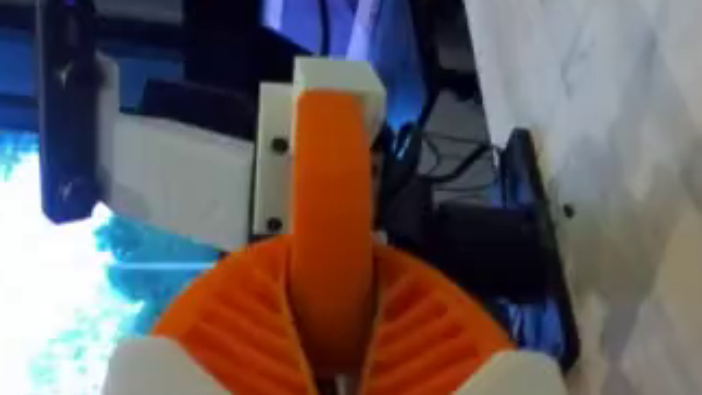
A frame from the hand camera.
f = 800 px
Depth to the spot at (x=68, y=148), please. (in millimetres) Roughly 408mm.
What's the z-distance of the spot at (x=16, y=1) from the camera? (in millimetres) Roughly 3393mm.
How far off is the spot at (x=498, y=111) from whoever took this picture? (in millimetres) Roughly 676mm.
Compute the depth of the spot at (x=694, y=81) in camera coordinates. (in millimetres) Roughly 376mm.
